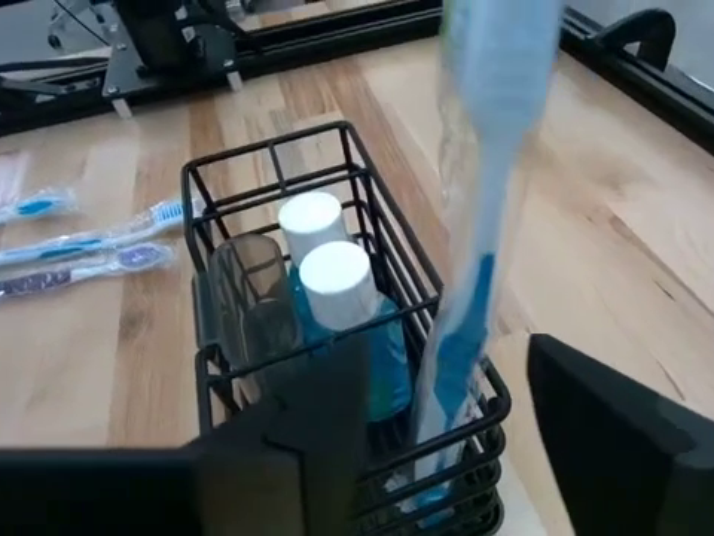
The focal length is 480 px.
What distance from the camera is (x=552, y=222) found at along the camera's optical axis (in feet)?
0.961

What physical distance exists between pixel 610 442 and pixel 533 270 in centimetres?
21.3

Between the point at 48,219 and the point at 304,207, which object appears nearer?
the point at 304,207

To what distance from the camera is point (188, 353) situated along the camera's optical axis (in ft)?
0.887

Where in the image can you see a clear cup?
[246, 304]

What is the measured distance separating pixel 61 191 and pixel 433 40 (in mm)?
370

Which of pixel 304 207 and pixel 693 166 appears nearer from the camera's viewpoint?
pixel 304 207

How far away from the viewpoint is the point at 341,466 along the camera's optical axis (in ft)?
0.261

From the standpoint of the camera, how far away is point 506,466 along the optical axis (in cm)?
19.9

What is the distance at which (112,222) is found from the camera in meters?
0.364

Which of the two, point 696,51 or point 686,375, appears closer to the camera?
point 686,375

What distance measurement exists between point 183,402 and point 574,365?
0.701 feet

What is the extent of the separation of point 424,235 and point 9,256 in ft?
0.892

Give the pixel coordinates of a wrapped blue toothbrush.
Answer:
(470,255)

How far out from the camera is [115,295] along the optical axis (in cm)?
31.1

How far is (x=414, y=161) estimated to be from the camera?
360mm

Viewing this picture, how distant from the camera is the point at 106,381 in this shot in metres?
0.266

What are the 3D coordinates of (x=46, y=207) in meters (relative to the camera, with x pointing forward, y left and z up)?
(0.374, 0.225, 0.044)

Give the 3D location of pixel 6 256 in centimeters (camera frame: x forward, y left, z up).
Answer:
(33.8, 22.8, 0.7)
